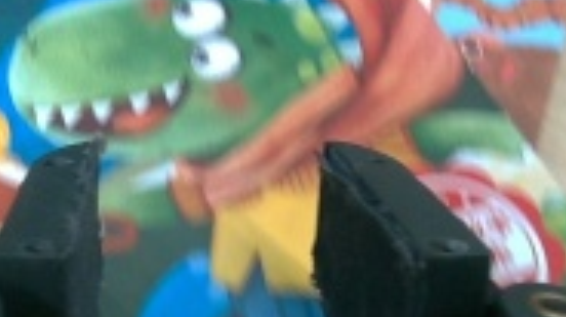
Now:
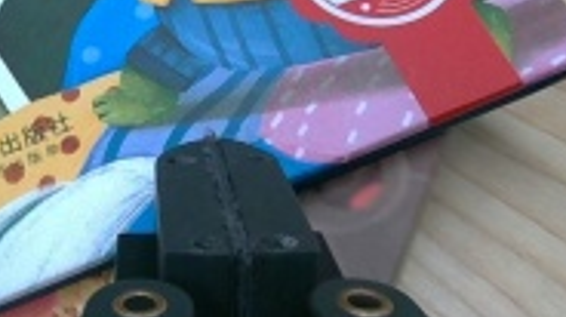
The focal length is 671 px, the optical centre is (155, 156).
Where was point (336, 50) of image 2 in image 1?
hidden
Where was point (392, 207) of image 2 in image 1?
out of view
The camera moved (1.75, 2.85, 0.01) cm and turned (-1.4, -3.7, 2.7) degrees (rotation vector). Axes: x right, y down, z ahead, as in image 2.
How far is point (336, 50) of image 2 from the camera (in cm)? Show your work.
In image 1: hidden, so can't triangulate
Estimated depth ≈ 10.1 cm
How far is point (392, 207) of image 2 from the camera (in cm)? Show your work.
In image 1: out of view, so can't triangulate
Estimated depth ≈ 11.1 cm
